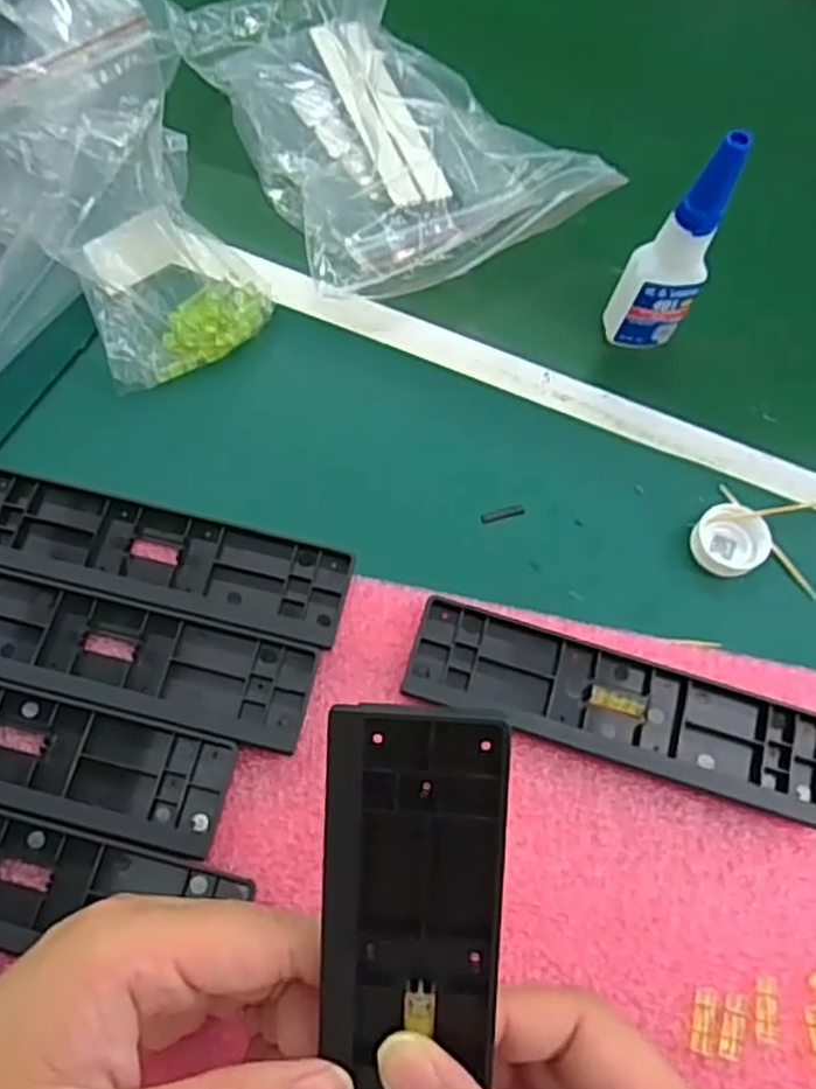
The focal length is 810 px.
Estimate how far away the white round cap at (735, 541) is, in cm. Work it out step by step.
Endpoints: (688, 542), (773, 542)
Real span ≈ 3.7 cm
Span in the image = 773 - 688 = 85 px
Distance = focal length × real span / span in the image = 810 × 3.7 / 85 = 35.3 cm
